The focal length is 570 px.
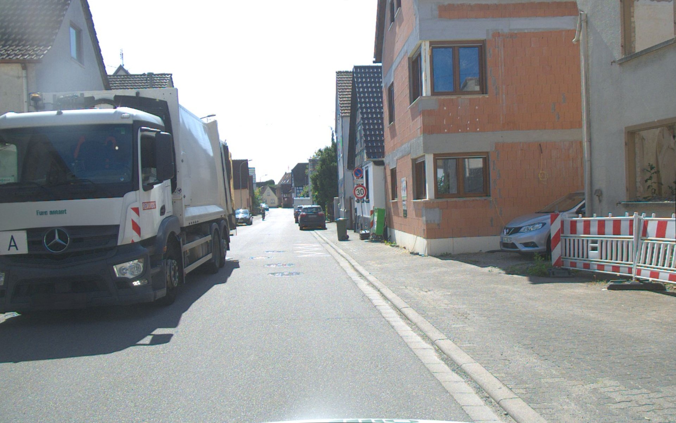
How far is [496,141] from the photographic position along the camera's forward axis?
15918mm

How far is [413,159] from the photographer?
693 inches

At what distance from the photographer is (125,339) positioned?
270 inches

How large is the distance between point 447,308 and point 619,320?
235cm

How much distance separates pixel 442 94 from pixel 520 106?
7.24 ft

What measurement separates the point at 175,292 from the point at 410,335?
4.34m

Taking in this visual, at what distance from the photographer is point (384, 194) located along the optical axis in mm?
24373

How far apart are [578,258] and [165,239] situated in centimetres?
914

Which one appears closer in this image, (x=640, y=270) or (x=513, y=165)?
(x=640, y=270)

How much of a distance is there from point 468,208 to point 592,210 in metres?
4.52

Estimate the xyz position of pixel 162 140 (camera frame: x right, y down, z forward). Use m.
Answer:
(-3.01, -1.07, 9.42)

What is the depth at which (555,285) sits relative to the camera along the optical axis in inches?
382

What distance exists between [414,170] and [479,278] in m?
7.01

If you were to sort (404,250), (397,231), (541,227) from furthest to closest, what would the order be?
(397,231)
(404,250)
(541,227)

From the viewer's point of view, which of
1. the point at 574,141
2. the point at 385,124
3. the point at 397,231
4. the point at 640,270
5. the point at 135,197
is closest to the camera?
the point at 135,197

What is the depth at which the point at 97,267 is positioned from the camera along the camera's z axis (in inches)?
325

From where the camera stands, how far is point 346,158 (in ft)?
116

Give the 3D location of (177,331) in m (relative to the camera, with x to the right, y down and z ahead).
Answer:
(-2.14, 1.51, 7.32)

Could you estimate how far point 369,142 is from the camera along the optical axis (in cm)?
2452

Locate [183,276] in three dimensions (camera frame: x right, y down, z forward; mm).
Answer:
(-2765, 1120, 9808)

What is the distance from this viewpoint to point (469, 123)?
1583cm

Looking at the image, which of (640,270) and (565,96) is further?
(565,96)

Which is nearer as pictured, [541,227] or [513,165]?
[541,227]
